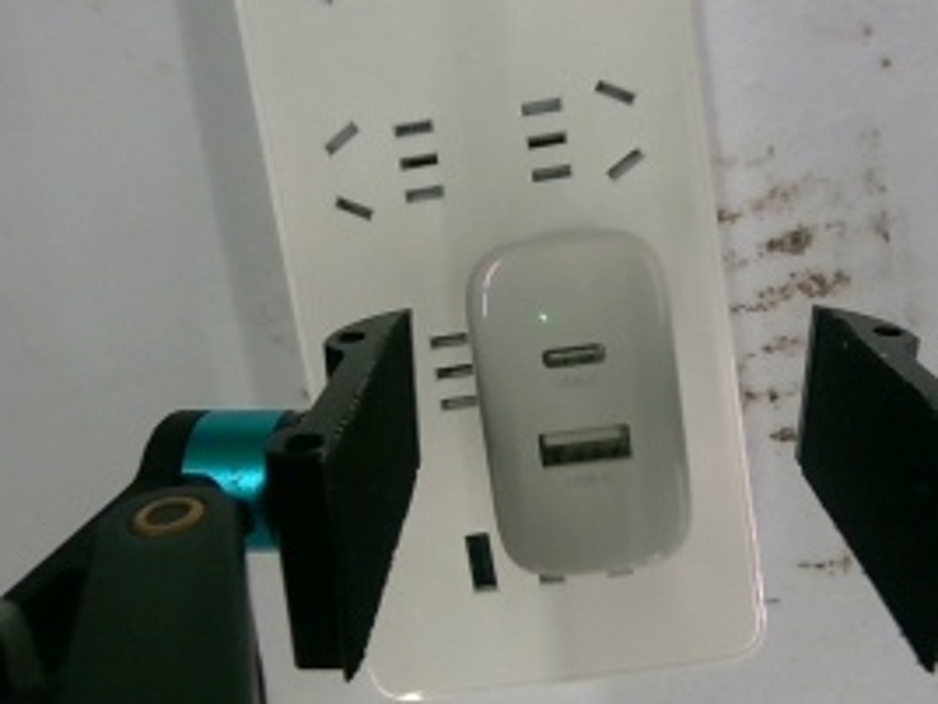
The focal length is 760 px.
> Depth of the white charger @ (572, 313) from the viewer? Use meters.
0.145 m
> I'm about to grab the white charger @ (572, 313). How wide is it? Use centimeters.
3.8 cm
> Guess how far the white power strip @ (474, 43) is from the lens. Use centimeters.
14.6 cm
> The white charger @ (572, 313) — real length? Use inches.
2.6 in
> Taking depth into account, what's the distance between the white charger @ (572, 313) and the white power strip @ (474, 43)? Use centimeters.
5.5 cm
